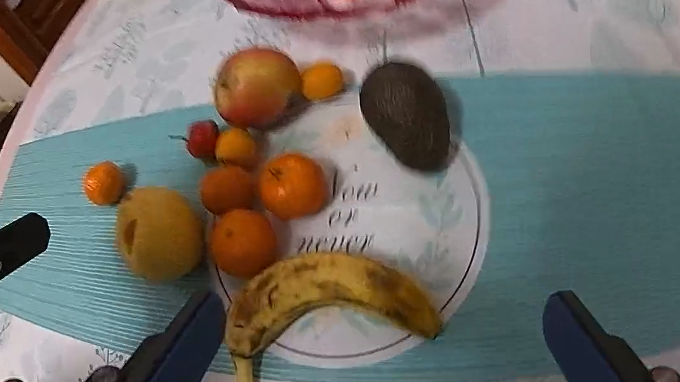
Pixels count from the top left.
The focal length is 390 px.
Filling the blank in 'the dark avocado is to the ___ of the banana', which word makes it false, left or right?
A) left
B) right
A

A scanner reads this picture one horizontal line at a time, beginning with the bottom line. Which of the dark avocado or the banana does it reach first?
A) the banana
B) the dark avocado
A

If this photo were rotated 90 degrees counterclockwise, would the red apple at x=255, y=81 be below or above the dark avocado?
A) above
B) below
B

